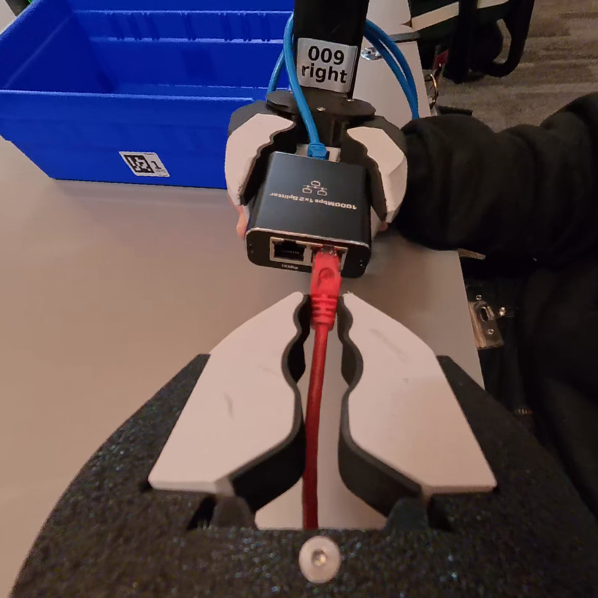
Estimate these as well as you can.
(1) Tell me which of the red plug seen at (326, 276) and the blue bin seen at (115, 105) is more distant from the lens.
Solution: the blue bin
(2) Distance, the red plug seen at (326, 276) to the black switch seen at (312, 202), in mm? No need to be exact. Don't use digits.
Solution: thirty-six millimetres
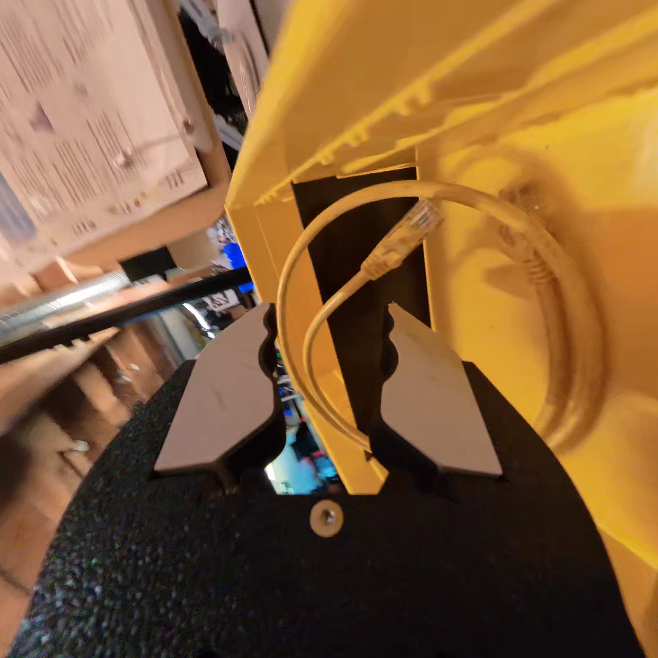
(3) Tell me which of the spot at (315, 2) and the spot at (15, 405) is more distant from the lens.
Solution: the spot at (15, 405)
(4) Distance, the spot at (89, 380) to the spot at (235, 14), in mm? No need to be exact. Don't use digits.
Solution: five thousand five hundred fifty millimetres
